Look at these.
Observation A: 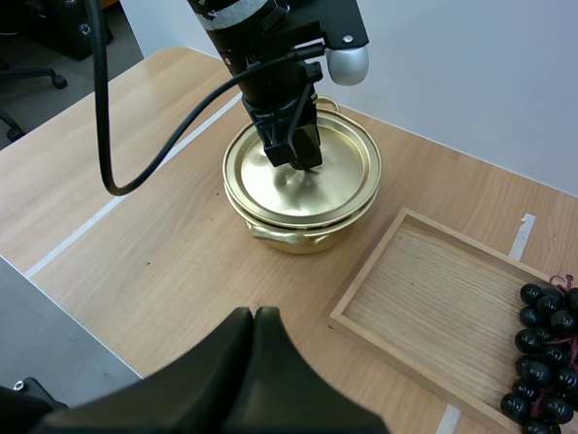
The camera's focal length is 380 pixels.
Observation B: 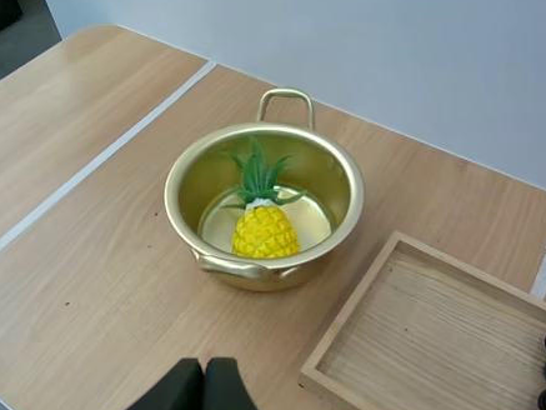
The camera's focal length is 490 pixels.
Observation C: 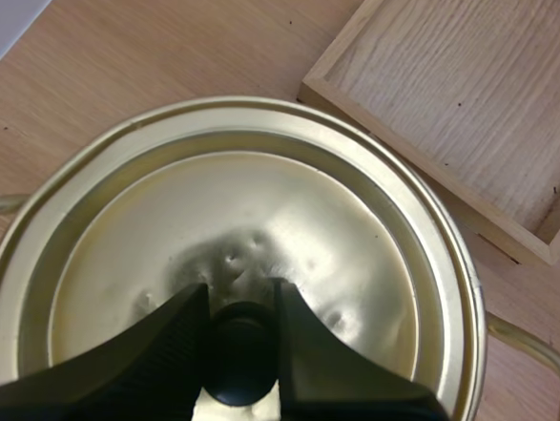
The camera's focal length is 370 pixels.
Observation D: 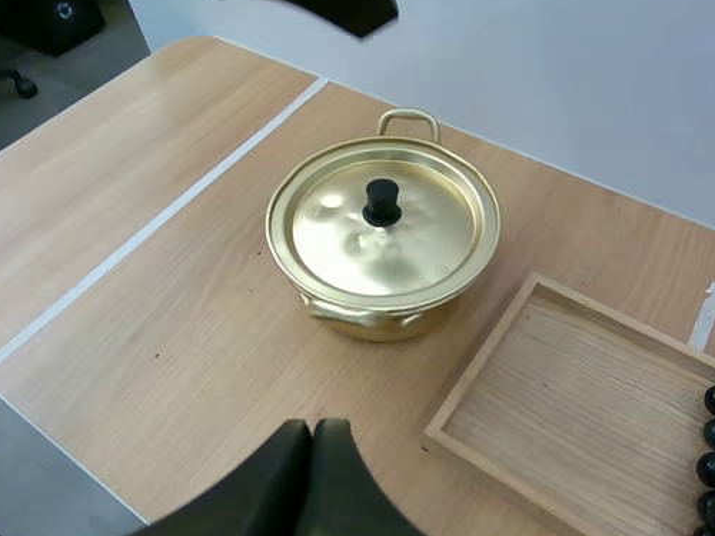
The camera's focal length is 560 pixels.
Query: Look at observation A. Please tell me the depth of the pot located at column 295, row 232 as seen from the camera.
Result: 35.2 centimetres
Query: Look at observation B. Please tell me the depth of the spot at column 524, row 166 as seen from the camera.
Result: 49.0 centimetres
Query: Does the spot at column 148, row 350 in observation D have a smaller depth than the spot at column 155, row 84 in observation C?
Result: No
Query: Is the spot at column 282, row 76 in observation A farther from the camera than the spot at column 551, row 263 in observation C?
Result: Yes
